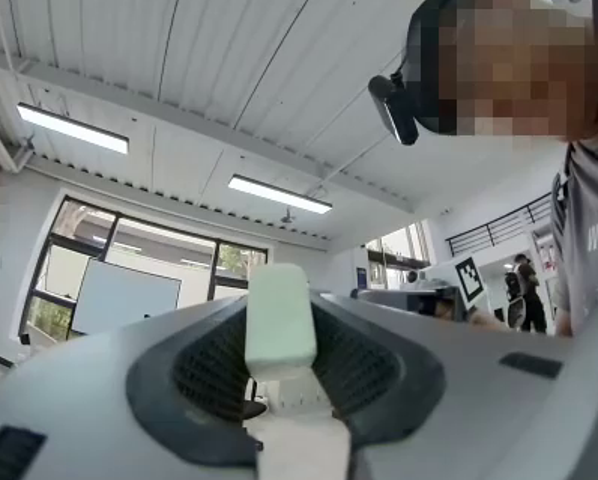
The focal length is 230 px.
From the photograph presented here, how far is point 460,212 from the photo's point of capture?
7.787 metres

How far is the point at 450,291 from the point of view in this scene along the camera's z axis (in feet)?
0.877

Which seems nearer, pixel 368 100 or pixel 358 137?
pixel 368 100

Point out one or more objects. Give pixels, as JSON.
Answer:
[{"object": "block", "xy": [281, 318]}]

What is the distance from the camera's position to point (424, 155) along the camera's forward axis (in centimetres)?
225.1

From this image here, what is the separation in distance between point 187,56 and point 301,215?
2.806 meters

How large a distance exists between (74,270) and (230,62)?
11.459 feet

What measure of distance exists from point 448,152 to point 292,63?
197.7 centimetres

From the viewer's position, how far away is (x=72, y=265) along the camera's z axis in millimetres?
2439

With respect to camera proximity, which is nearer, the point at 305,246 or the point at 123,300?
the point at 123,300

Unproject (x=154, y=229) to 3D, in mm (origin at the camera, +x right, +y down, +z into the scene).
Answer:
(-2327, -88, 3262)

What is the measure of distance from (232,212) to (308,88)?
2508 millimetres

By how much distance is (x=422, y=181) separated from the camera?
2.730m

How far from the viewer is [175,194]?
3005 mm

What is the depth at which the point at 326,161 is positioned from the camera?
7.718 ft

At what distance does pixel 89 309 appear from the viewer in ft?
6.693

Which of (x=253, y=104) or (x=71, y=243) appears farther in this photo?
(x=71, y=243)

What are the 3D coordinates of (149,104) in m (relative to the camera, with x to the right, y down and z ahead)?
(-1.241, -1.076, 1.412)
